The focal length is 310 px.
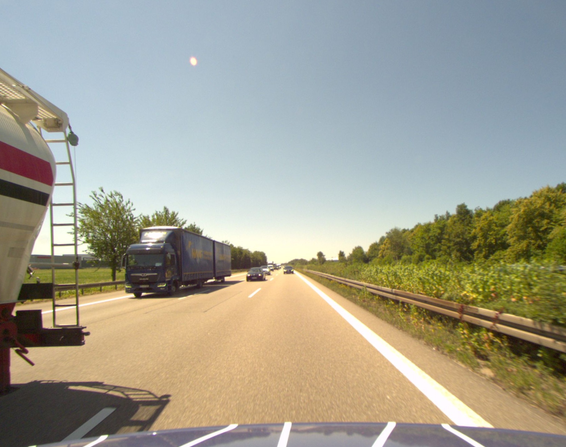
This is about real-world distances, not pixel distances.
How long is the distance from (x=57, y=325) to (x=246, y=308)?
25.7 feet

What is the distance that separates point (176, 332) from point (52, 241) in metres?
4.34

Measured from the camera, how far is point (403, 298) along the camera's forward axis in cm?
797

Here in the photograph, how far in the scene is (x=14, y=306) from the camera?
3450 millimetres

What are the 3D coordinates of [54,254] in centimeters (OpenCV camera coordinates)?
(-323, 46, 438)

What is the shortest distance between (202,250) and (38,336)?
19.4 metres

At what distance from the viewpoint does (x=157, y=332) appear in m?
7.69

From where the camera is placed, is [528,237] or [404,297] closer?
[404,297]

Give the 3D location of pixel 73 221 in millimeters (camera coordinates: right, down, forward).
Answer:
(-2877, 5, 4316)

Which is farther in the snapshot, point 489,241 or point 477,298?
point 489,241

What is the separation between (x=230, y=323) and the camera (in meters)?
8.68

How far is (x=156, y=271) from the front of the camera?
1635cm

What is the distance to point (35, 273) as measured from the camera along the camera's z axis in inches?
148

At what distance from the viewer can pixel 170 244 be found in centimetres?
1812

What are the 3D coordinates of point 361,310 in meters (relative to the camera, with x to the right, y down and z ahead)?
(2.77, 3.09, 10.49)

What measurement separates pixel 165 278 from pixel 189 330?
941cm

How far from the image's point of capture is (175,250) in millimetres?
18360

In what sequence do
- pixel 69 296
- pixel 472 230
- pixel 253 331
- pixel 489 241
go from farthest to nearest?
1. pixel 472 230
2. pixel 489 241
3. pixel 253 331
4. pixel 69 296

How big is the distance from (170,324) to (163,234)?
1045 centimetres

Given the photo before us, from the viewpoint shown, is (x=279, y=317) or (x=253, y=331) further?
(x=279, y=317)

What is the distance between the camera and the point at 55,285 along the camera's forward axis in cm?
430

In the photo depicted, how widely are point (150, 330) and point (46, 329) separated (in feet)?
15.0

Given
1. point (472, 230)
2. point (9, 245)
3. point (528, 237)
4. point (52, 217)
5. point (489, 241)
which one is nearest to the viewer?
point (9, 245)
